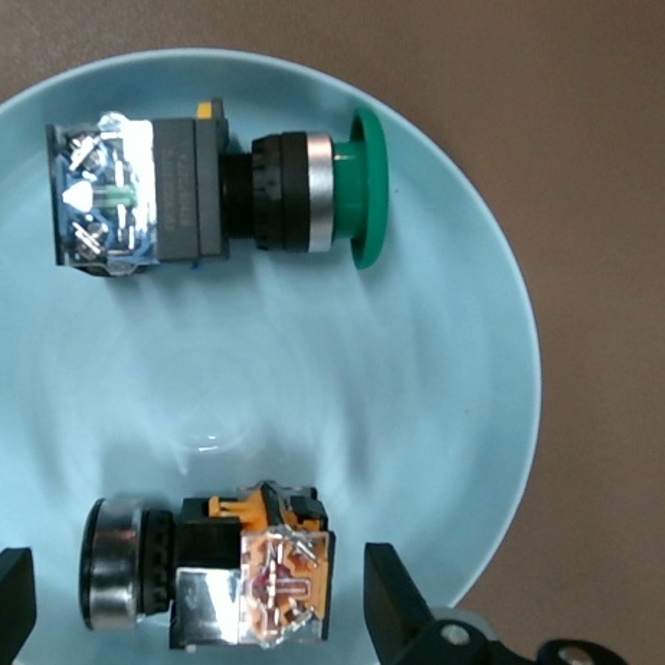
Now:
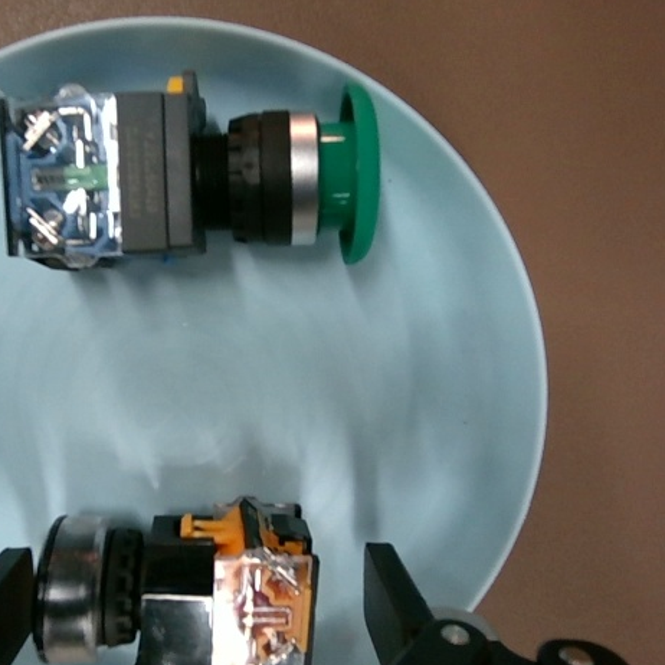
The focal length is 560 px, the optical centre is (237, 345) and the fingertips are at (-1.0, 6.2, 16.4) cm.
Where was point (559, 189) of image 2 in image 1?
[552, 195]
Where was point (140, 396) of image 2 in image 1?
[169, 390]
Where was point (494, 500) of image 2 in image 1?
[493, 482]
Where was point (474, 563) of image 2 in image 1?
[474, 541]
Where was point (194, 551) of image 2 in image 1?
[222, 529]
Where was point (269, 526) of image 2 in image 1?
[289, 506]
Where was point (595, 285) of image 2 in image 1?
[586, 283]
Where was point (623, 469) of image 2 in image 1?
[613, 454]
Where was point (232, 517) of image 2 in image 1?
[254, 499]
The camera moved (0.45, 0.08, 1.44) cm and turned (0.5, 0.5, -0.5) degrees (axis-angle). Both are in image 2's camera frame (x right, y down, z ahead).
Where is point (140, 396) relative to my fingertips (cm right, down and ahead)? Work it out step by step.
Match in image 1: (169, 390)
Lens distortion: small
With the camera's turn undone = (169, 390) rotated by (-0.5, -0.5, 0.5) degrees = (164, 394)
Parallax in x = 164 − 140 = 24 px
Pixels from centre = 164 − 237 = -73 px
Depth = (focal length × move right − pixels from centre × move ahead) / parallax = (560 × 0.45 − (-73) × 1.44) / 24 = (252 − (-105.12)) / 24 = 357.12 / 24 = 14.9 cm
Right of the camera = (x − centre x) × depth / focal length = (140 − 237) × 14.9 / 560 = -2.6 cm
Down from the camera = (y − centre y) × depth / focal length = (396 − 345) × 14.9 / 560 = 1.4 cm
From the fingertips = (right, down, depth) − fingertips = (-2.6, 1.4, 14.9) − (-1.0, 6.2, 16.4) = (-1.6, -4.8, -1.5) cm
If I closed now, would that point be between the fingertips? no
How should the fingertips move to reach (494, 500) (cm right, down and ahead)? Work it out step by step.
Match in image 1: (493, 482)
Lens distortion: small, but the parallax is too slight for a reliable depth
Depth ≈ 14.6 cm
Right of the camera = (x − centre x) × depth / focal length = (494 − 237) × 14.6 / 560 = 6.7 cm
Down from the camera = (y − centre y) × depth / focal length = (500 − 345) × 14.6 / 560 = 4.0 cm
From the fingertips = (right, down, depth) − fingertips = (6.7, 4.0, 14.6) − (-1.0, 6.2, 16.4) = (7.7, -2.2, -1.8) cm
If I closed now, would that point be between the fingertips? no
